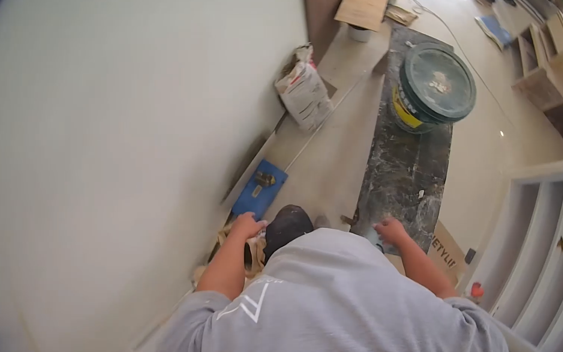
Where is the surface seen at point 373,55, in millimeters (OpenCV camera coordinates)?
(598, -818, 1305)

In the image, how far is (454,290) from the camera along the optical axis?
1.101 m

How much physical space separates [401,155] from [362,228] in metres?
0.366

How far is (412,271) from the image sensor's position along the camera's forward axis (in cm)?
49.8

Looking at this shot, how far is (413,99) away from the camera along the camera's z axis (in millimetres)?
638

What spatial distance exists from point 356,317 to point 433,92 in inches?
28.65

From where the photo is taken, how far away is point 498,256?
992mm

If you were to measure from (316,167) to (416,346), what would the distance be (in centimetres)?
133.1

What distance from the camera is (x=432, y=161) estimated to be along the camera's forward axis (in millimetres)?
875

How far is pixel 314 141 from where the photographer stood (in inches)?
56.62

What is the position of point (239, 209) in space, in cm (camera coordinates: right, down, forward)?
(-25.3, 19.8, 136.1)

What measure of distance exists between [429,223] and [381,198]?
259mm

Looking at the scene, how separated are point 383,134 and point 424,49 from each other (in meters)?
0.417

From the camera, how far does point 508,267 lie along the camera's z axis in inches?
35.90

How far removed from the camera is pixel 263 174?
1340 millimetres

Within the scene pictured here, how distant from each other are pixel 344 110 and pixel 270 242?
1.037 meters

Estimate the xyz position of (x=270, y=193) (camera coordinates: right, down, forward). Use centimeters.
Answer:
(-6.2, 10.2, 132.3)

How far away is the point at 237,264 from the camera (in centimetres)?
51.6
